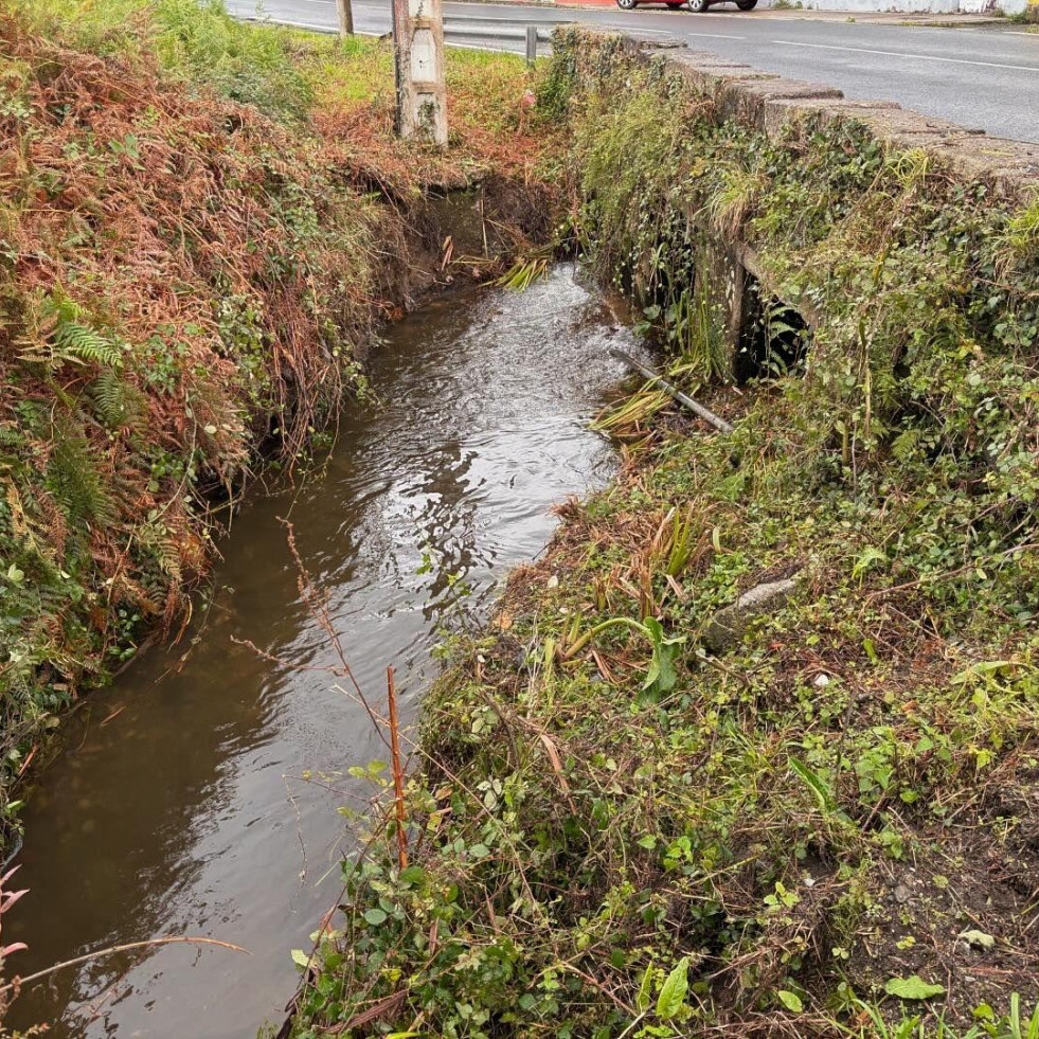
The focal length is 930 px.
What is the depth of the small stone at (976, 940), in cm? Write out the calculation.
Endpoints: (959, 933), (994, 945)
True size ≈ 10.1 cm
Size in the image = sqrt((994 - 959)^2 + (945 - 933)^2) = 37 px
Depth = focal length * true size / size in the image = 930 * 10.1 / 37 = 253.9 cm
